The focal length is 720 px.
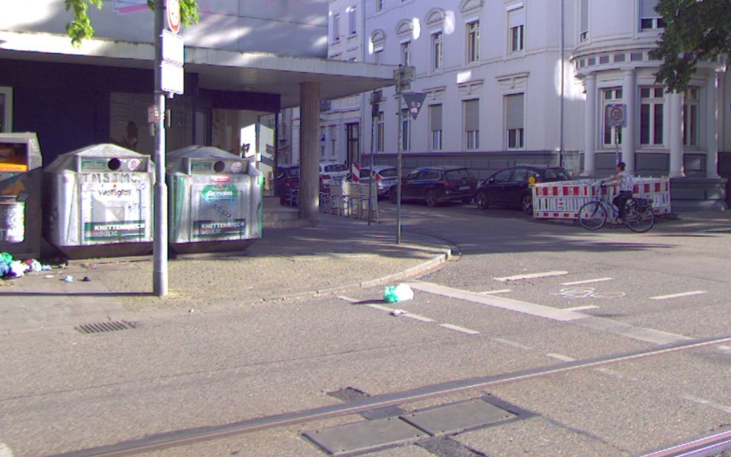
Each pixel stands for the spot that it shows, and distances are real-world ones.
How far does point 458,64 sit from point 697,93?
1064 cm

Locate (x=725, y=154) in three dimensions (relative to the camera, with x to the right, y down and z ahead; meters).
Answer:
(12.61, -2.54, 25.86)

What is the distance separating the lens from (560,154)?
2736 cm

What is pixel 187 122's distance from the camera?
14687 millimetres

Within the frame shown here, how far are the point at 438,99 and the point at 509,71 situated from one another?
17.4ft

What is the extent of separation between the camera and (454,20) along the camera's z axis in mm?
32529

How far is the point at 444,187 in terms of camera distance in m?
27.2

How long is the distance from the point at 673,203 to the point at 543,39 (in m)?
7.66

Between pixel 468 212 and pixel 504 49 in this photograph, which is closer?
pixel 468 212

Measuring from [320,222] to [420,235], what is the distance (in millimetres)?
2358

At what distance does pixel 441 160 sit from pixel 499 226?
16.8 meters

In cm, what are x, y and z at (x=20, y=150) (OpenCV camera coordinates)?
(-491, -106, 1007)

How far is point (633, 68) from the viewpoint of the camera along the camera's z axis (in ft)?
79.9

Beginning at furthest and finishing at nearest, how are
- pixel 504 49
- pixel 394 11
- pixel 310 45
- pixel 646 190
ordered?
pixel 394 11
pixel 504 49
pixel 646 190
pixel 310 45

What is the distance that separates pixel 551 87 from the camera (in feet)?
89.6

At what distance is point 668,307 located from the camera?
7.67 m

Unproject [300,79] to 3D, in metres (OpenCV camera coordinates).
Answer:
(-1.47, -3.21, 16.06)

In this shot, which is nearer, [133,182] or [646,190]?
[133,182]

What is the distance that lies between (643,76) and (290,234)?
15.9 meters

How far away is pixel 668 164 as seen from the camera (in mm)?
24195

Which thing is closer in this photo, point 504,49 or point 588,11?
point 588,11

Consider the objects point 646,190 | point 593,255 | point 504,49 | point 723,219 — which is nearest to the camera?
point 593,255

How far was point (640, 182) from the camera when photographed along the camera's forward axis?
68.9 feet
